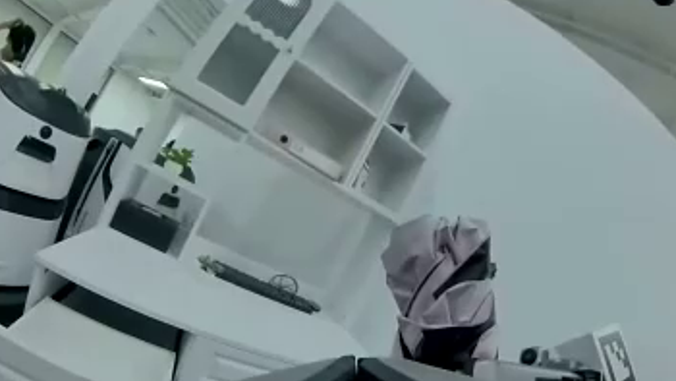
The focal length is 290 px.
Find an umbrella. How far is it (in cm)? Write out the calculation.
Pixel: (441, 283)
Endpoints: (394, 296), (492, 291)
Size in pixels = sqrt((492 - 394)^2 + (296 - 291)^2) = 98 px
Actual size ≈ 7.2 cm
Distance = focal length * actual size / size in pixels = 290 * 7.2 / 98 = 21.3 cm
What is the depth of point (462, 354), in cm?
18.5
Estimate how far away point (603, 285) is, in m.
1.046
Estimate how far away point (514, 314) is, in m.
1.108
